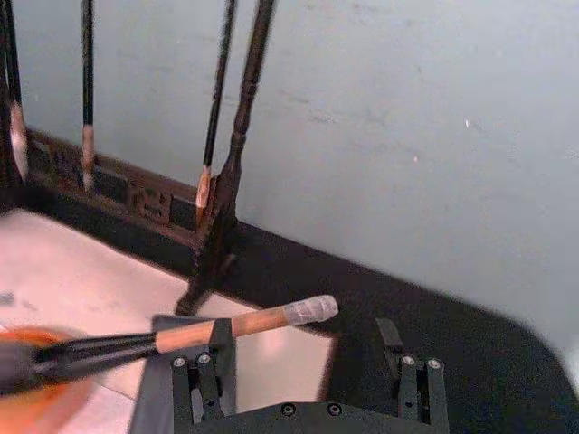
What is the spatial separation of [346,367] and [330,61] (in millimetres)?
318

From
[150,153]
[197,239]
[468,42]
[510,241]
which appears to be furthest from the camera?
[150,153]

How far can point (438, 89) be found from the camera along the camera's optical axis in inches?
14.79

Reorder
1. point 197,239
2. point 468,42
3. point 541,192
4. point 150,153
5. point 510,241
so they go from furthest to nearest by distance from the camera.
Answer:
point 150,153, point 510,241, point 541,192, point 468,42, point 197,239

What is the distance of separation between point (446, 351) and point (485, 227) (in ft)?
0.50

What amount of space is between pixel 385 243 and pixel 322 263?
0.09 meters

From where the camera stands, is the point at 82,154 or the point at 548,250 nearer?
the point at 82,154

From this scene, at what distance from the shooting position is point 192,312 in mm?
320

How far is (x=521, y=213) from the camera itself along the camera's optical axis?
40.1cm

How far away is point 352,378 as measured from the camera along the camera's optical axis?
0.31 metres

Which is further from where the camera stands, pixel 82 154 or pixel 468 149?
pixel 468 149

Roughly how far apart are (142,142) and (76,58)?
142 mm

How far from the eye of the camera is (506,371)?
353 millimetres

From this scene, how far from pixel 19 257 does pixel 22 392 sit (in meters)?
0.19

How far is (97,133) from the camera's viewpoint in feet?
1.74

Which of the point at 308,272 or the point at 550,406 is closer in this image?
the point at 550,406

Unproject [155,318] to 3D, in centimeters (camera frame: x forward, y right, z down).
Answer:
(25.4, -9.5, 7.3)

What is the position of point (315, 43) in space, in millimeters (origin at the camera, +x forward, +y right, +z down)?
(393, 31, -193)

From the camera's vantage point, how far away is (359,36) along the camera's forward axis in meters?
0.38

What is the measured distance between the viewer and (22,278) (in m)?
0.33

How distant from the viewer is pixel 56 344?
22.1 cm

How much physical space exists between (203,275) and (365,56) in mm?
285

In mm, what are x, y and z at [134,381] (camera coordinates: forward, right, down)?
(262, -114, 122)
